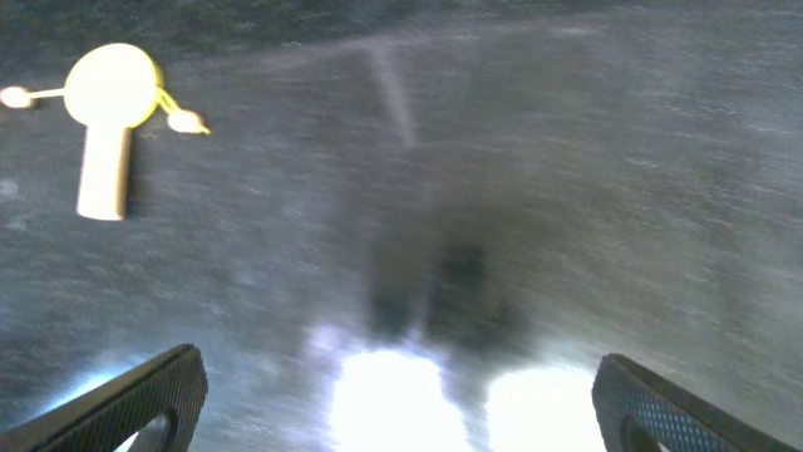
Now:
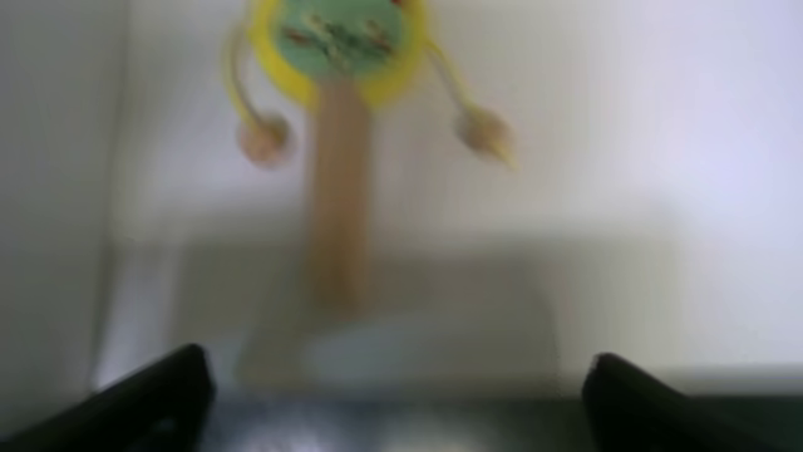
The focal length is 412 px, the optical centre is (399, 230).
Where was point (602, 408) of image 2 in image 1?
on the gripper
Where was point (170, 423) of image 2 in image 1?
on the gripper
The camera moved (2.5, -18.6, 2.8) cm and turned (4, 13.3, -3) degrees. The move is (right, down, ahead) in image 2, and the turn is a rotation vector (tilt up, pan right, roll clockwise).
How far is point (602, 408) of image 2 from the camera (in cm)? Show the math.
Same point in image 1: it moves with the camera, so can't triangulate
Estimated depth ~ 9.1 cm
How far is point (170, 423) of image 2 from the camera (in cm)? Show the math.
Same point in image 1: it moves with the camera, so can't triangulate
Estimated depth ~ 8.1 cm
